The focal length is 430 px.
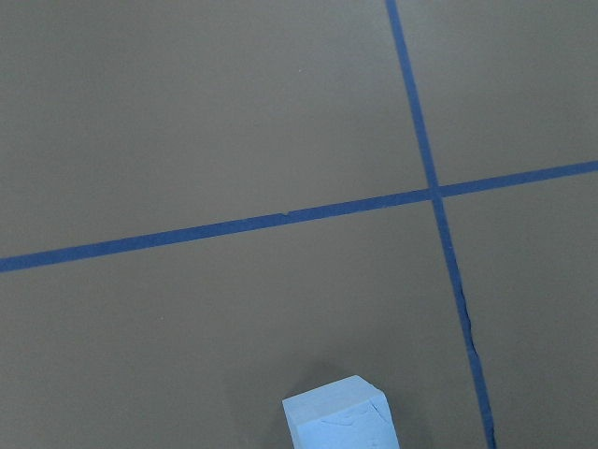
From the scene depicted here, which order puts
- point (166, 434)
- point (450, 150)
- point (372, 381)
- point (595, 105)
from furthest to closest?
point (595, 105), point (450, 150), point (372, 381), point (166, 434)

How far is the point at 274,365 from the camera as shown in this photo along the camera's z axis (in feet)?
1.12

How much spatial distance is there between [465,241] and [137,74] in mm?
310

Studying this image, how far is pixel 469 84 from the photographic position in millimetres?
403

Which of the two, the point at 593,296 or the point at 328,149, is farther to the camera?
the point at 593,296

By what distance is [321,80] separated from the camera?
14.83 inches

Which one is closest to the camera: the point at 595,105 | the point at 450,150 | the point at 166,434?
the point at 166,434

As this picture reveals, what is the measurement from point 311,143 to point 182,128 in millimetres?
106

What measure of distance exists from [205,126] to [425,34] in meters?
0.22

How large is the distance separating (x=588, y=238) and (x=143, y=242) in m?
0.40

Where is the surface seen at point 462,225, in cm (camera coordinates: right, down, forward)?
(14.5, 0.0, 38.5)

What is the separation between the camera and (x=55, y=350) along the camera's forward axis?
314 millimetres

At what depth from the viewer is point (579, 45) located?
0.43 m

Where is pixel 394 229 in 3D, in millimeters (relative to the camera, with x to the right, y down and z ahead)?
(82, 3, 373)

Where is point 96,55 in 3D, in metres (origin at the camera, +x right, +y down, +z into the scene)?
(-0.161, -0.136, 0.344)

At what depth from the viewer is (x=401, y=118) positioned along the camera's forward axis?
1.268 ft

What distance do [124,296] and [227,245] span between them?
86mm

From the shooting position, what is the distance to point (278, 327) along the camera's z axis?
1.132ft

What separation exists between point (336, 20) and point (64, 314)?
33.0 centimetres

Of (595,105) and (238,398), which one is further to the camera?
(595,105)

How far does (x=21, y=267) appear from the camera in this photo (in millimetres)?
316

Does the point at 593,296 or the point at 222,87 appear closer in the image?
the point at 222,87

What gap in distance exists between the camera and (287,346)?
1.130ft
